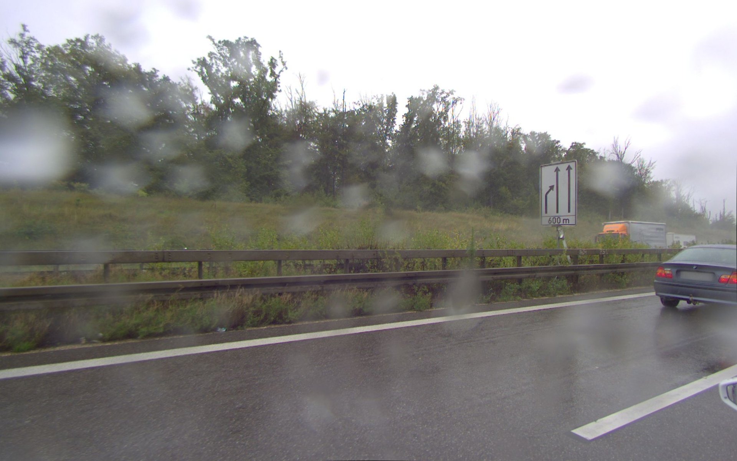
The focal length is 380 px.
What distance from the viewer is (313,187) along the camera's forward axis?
6333 cm

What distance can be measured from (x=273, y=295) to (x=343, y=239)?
6.78ft

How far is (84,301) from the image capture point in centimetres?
526

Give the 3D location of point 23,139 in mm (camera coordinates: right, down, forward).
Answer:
(-32629, -8417, 35446)

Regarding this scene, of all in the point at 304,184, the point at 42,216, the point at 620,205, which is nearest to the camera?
the point at 620,205

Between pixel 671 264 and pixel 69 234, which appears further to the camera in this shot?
pixel 69 234

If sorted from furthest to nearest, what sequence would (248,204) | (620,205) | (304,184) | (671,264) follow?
(304,184) → (248,204) → (620,205) → (671,264)

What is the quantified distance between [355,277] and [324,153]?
57745 mm

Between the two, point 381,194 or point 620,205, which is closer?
point 620,205

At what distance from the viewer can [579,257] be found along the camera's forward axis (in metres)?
13.9

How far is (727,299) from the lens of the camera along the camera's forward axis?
22.6ft

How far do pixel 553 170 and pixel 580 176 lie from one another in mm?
822

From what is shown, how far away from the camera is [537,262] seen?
1022 centimetres

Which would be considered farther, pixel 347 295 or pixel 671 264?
pixel 671 264

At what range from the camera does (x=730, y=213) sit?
6965 millimetres

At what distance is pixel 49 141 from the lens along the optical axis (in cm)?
3579

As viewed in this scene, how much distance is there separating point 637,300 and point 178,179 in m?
37.3

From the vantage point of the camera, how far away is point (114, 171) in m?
42.8

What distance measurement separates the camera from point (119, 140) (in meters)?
40.6

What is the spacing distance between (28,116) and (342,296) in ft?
149

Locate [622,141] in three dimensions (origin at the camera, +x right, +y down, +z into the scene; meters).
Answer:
(7.52, -2.63, 11.32)

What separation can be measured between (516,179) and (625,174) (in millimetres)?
3100

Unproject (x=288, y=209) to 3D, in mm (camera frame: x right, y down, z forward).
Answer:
(-8347, -2314, 38285)
